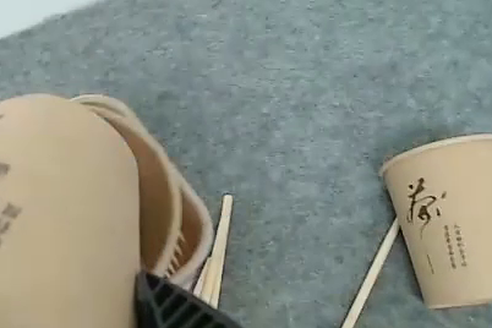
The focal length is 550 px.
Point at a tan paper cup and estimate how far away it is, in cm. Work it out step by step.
Position in the image: (452, 187)
Edges: (445, 139), (464, 305)
Size in pixels = √((464 − 445)² + (305 − 139)²) = 167 px
Actual size ≈ 9.4 cm
Distance = focal length × actual size / size in pixels = 550 × 9.4 / 167 = 31.0 cm
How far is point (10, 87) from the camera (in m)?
0.413
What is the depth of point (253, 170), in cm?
38.2
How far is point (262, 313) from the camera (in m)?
0.337
